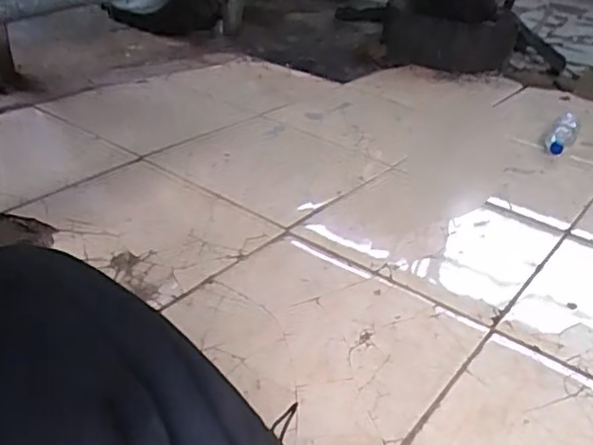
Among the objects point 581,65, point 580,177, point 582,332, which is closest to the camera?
point 582,332

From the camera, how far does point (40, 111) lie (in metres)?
1.331

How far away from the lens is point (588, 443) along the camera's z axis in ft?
2.594

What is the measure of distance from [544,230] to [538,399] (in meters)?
0.480

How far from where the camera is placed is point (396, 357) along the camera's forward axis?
0.896m

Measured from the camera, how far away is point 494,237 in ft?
3.920

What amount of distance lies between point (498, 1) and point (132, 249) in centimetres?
154.6

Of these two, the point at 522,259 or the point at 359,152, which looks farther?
the point at 359,152

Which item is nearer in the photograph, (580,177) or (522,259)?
(522,259)

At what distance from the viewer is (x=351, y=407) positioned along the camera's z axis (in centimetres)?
81.4

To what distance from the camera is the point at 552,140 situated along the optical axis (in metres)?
1.517

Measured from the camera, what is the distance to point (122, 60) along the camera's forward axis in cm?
169.3

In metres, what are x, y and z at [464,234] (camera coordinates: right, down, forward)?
(0.317, 0.023, 1.188)

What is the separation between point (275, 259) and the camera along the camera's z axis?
1068 mm

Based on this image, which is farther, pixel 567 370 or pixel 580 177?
pixel 580 177

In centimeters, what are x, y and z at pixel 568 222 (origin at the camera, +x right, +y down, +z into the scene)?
(55.2, -0.1, 127.6)

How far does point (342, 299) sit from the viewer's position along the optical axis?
99.9cm

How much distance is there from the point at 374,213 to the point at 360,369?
1.891 feet

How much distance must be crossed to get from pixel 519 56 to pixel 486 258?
128.5 cm

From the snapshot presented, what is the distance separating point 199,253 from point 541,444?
1.952 ft

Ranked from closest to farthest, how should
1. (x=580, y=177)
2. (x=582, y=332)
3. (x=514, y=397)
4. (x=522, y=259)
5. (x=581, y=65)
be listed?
(x=514, y=397)
(x=582, y=332)
(x=522, y=259)
(x=580, y=177)
(x=581, y=65)

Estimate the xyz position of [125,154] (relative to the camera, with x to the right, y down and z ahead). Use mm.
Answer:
(-340, -134, 1240)

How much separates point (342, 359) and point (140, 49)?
104.9 cm
